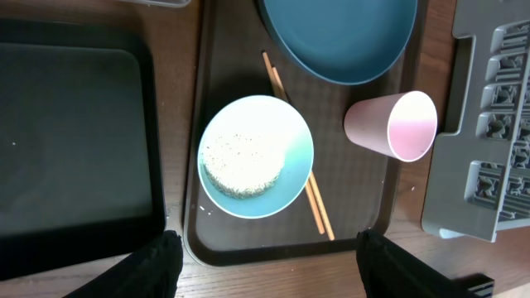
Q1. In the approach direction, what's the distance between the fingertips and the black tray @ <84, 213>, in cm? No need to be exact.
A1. around 12 centimetres

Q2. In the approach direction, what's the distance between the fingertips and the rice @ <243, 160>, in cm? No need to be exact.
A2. around 19 centimetres

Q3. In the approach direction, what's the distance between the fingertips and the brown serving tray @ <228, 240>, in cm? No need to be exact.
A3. around 16 centimetres

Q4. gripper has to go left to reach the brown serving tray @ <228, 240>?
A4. yes

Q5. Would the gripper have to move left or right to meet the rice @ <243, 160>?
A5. left

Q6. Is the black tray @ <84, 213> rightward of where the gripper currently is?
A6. no

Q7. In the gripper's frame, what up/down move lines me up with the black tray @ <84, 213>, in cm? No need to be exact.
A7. 9 centimetres down

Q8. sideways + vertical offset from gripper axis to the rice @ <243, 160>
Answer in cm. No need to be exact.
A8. 2 centimetres left, then 7 centimetres down

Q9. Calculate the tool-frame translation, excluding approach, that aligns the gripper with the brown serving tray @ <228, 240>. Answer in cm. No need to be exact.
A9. 4 centimetres left, then 16 centimetres down

